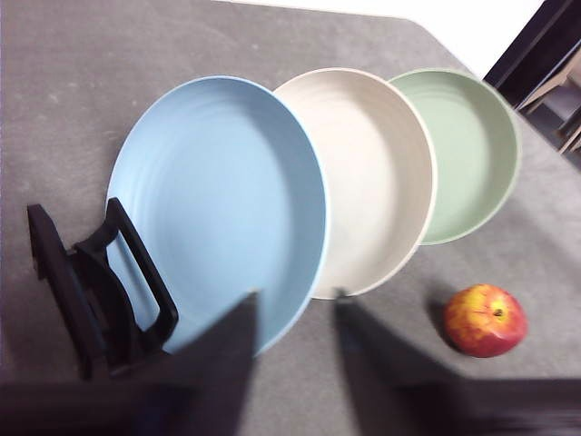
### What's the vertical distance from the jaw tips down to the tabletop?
22.3 cm

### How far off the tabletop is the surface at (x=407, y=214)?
13.1 cm

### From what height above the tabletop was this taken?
33.4 cm

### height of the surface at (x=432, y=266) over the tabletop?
0.0 cm

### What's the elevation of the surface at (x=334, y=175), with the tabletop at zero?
10.1 cm

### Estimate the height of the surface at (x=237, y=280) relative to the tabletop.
8.1 cm

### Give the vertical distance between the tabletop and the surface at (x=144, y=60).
0.0 cm

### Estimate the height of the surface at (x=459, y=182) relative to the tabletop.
9.5 cm

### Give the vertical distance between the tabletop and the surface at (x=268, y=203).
12.5 cm

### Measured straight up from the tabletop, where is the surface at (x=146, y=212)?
5.9 cm

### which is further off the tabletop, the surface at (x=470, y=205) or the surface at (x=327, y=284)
the surface at (x=470, y=205)

